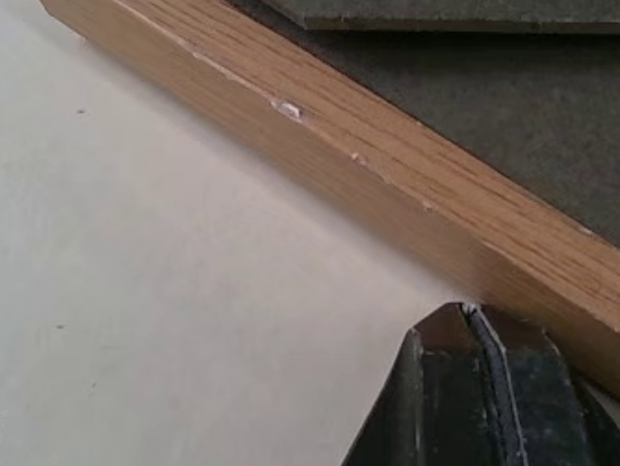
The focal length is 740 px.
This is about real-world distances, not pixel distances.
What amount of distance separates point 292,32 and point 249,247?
31 mm

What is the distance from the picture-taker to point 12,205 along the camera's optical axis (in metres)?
0.118

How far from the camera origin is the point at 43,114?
0.125m

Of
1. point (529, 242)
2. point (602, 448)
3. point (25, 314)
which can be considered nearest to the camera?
point (602, 448)

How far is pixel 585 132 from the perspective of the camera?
9.3 cm

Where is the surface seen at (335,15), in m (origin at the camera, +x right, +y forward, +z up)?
(0.004, 0.097, 0.028)

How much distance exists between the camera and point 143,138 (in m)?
0.121

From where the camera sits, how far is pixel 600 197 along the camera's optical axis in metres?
0.089

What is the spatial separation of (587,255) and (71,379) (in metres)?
0.071

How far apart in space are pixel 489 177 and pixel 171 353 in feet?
0.164

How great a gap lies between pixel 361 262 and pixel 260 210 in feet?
0.056

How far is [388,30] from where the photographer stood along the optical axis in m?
0.100

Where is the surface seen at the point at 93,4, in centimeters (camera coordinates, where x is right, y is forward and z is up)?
(-3.0, 11.0, 3.2)

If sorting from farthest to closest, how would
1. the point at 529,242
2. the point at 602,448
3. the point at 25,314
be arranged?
the point at 25,314
the point at 529,242
the point at 602,448

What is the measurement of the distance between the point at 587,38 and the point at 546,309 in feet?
0.129

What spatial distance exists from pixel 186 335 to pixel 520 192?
1.99 inches

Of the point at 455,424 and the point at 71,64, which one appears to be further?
the point at 71,64

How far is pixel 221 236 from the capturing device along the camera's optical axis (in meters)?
0.111

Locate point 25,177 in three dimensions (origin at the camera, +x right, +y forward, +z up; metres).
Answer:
(-0.043, 0.120, 0.008)

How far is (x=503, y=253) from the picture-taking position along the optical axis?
86 mm

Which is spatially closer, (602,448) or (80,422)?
(602,448)

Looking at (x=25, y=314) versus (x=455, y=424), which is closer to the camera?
(x=455, y=424)

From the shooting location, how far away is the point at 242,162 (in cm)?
11.4
